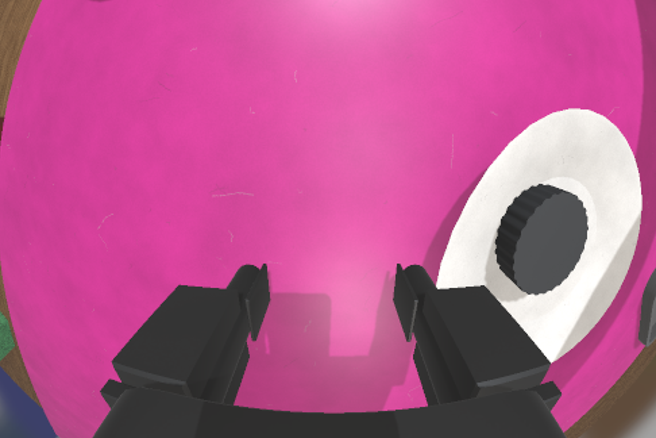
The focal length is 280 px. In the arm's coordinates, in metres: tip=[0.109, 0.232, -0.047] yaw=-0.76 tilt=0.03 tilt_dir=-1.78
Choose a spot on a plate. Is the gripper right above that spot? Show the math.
Plate: pixel (609, 202)
Spot straight below the gripper: (331, 270)
Offset right in the picture ≈ 0.176 m
Offset up in the picture ≈ 0.038 m
Picture right, in the arm's axes = (cos(yaw), sin(yaw)) = (cos(-0.76), sin(-0.76)) = (0.725, -0.689)
Picture up, in the arm's axes = (-sin(yaw), cos(yaw)) = (0.689, 0.725)
Move = offset right × picture right + offset up × picture up = 0.176 × (0.725, -0.689) + 0.038 × (0.689, 0.725) = (0.154, -0.094) m
Target = tip + move = (0.109, 0.232) + (0.154, -0.094) = (0.263, 0.138) m
Distance to move = √(0.154² + (-0.094)²) = 0.180 m
Lined up (within 0.02 m)? 0.180 ≥ 0.02, so no
